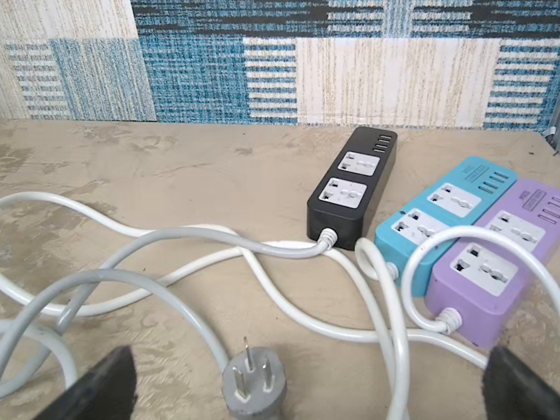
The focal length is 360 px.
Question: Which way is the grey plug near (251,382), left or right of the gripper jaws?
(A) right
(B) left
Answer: (B)

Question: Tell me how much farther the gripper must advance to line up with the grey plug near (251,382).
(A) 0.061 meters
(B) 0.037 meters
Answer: (A)

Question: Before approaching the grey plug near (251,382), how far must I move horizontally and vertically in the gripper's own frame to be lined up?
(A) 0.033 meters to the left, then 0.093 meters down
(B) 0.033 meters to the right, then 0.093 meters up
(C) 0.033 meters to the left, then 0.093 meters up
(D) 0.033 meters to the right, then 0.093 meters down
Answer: (A)

